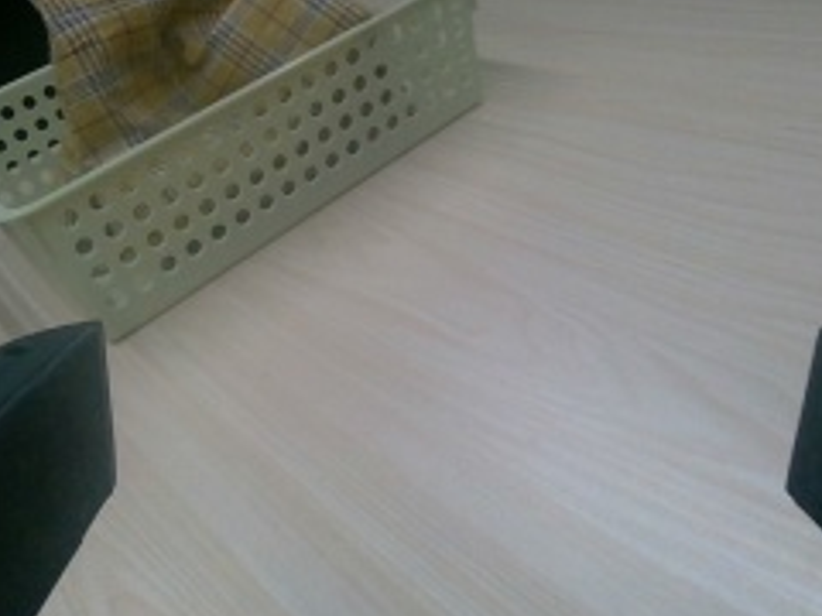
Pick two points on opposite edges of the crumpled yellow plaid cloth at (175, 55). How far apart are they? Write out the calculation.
Actual span ≈ 15.2 cm
Edges: (55, 78), (362, 22)
Span in the image = √((362 - 55)² + (78 - 22)²) = 312 px
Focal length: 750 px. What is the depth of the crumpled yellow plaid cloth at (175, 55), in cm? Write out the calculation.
Distance from the camera = focal length × actual span / span in the image = 750 × 15.2 / 312 = 36.5 cm
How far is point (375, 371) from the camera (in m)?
0.301
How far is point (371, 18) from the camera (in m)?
0.384
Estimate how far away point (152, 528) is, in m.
0.267
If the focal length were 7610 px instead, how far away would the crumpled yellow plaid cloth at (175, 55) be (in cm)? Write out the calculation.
Distance from the camera = focal length × actual span / span in the image = 7610 × 15.2 / 312 = 370.7 cm
